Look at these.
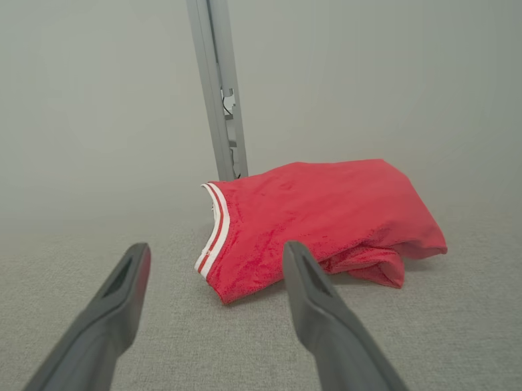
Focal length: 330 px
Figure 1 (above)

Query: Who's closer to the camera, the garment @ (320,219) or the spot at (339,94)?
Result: garment @ (320,219)
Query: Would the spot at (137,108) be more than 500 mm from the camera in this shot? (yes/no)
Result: Yes
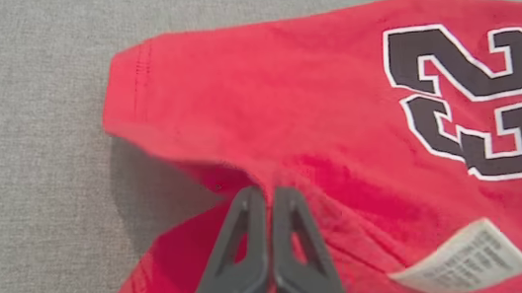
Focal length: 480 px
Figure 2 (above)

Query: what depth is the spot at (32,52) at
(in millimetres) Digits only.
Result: 260
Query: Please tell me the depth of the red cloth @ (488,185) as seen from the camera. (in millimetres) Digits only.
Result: 219
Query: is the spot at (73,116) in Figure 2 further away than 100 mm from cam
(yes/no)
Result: Yes
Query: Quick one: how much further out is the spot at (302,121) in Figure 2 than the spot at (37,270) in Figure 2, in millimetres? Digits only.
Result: 36
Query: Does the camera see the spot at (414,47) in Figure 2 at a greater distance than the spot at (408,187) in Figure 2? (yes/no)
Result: Yes
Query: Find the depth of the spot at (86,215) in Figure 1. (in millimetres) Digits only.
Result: 759
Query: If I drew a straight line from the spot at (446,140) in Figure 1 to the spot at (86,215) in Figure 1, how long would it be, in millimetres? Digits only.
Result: 815
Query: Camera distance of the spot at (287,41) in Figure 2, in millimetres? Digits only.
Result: 261
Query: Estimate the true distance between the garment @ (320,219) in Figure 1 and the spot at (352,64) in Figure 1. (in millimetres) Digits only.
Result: 460
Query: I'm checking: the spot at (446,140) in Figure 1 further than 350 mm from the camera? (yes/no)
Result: Yes
